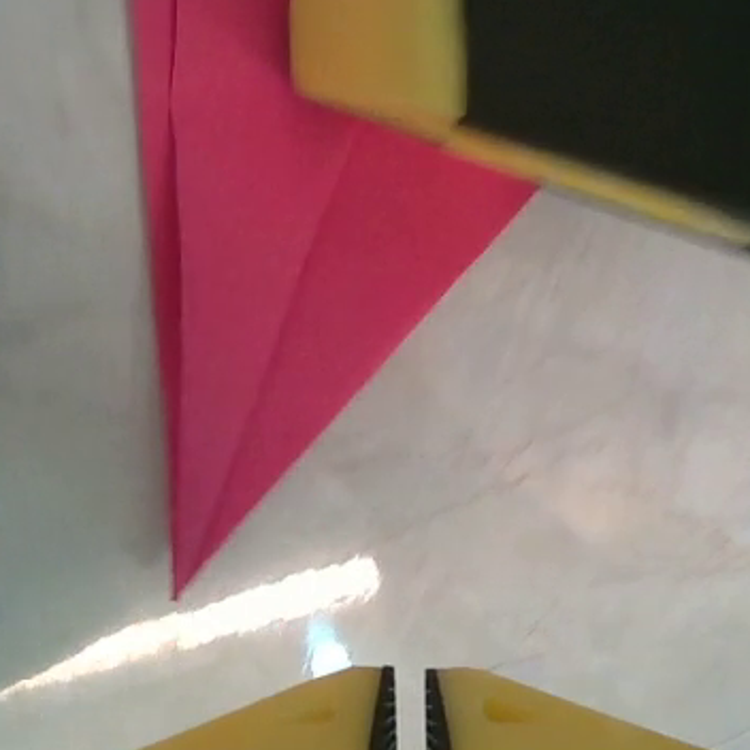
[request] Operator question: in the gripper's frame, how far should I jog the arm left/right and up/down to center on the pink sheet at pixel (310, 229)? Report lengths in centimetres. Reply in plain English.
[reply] To center the pink sheet at pixel (310, 229) on the tool axis, the gripper moves 1.4 centimetres left and 4.1 centimetres up.
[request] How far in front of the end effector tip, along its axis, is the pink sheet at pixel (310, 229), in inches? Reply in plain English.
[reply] Projected onto the approach axis, the distance from the fingertips to the pink sheet at pixel (310, 229) comes to 2.0 inches.
